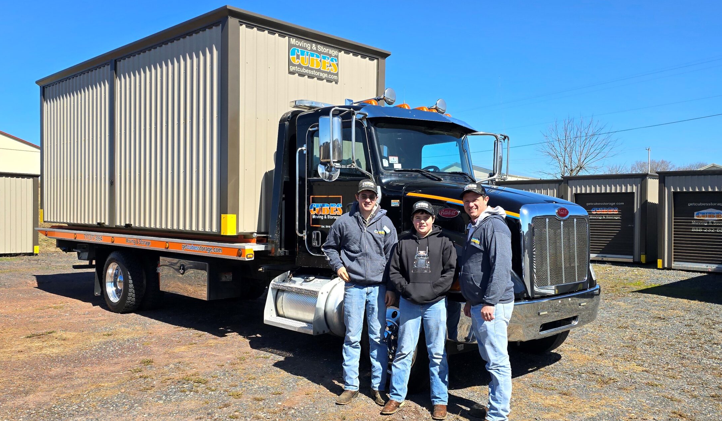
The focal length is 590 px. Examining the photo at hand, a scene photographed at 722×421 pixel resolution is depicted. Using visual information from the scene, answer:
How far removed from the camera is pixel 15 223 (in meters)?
19.3

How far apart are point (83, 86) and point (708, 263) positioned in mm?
14430

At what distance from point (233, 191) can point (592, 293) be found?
3.99m

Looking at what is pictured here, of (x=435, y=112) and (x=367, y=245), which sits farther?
(x=435, y=112)

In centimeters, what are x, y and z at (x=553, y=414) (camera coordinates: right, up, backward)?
(158, -167, -479)

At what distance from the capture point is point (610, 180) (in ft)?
56.1

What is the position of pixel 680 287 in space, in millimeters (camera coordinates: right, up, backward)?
(6719, -1619, -12212)

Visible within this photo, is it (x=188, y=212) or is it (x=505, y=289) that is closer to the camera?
(x=505, y=289)

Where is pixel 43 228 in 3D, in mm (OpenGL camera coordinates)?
(-5746, -333, -10824)

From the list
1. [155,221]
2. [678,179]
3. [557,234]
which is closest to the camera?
[557,234]

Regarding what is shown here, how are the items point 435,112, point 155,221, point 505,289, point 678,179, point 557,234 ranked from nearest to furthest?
point 505,289
point 557,234
point 435,112
point 155,221
point 678,179

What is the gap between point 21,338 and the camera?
752 centimetres

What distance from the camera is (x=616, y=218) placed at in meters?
16.9

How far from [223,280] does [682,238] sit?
1236 centimetres

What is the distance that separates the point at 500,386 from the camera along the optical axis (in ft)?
14.3

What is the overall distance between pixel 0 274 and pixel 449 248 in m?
13.7

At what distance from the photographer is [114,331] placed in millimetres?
7949

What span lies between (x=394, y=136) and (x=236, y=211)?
2.06 m

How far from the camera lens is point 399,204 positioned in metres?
5.63

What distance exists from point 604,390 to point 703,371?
60.6 inches

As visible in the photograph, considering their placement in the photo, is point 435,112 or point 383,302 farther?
point 435,112

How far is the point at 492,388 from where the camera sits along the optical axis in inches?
175

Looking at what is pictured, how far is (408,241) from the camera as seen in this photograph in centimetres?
476
